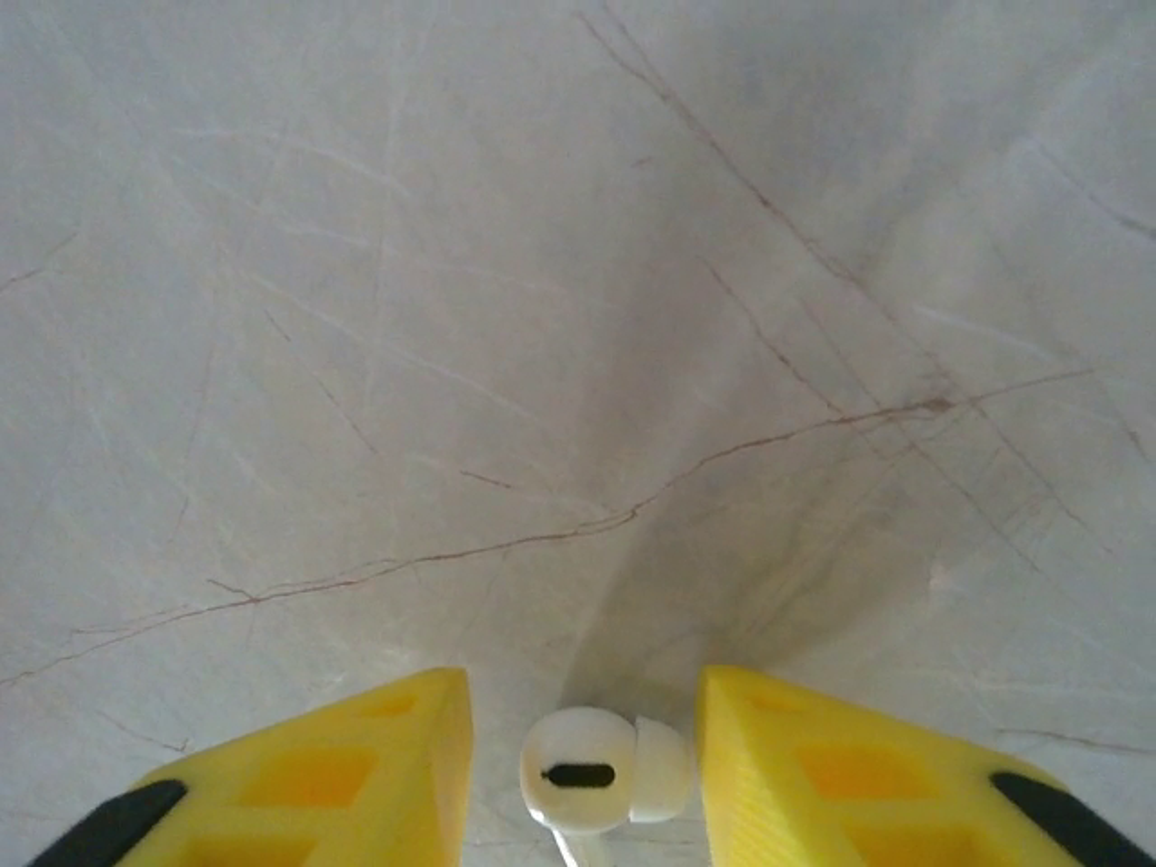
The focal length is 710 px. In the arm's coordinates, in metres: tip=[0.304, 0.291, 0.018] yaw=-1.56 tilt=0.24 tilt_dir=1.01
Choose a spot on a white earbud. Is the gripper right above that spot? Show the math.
White earbud: pixel (600, 772)
Where the gripper would land: (587, 682)
Gap right in the image ~ 0.003 m
Gap up in the image ~ -0.009 m
Image right, in the arm's axes = (cos(yaw), sin(yaw)) = (cos(-1.56), sin(-1.56)) = (0.011, -1.000)
Image up, in the arm's axes = (-sin(yaw), cos(yaw)) = (1.000, 0.011)
Move = gap right * image right + gap up * image up = 0.003 * (0.011, -1.000) + (-0.009) * (1.000, 0.011) = (-0.009, -0.003) m
Goal = tip + move = (0.304, 0.291) + (-0.009, -0.003) = (0.295, 0.288) m
Distance to move = sqrt((-0.009)**2 + (-0.003)**2) = 0.009 m
Lined up (within 0.02 m)? 0.009 < 0.02, so yes
